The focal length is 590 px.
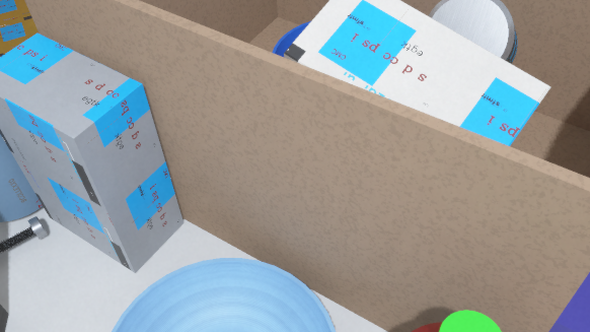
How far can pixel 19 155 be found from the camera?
45.5cm

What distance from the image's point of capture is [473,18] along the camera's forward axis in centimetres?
42.6

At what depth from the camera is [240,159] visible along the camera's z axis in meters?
0.400

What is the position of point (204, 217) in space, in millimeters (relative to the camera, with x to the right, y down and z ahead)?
(-77, 44, 496)

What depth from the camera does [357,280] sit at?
0.420 metres

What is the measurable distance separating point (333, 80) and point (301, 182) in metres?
0.091

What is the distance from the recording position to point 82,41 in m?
0.414

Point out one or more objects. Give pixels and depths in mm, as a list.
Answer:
- box [83, 146]: 376 mm
- bolt [9, 243]: 496 mm

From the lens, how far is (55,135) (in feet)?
1.250

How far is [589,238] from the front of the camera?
0.885ft

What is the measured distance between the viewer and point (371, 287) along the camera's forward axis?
41.5 centimetres

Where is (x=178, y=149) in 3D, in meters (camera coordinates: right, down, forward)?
(-0.087, -0.012, 0.441)
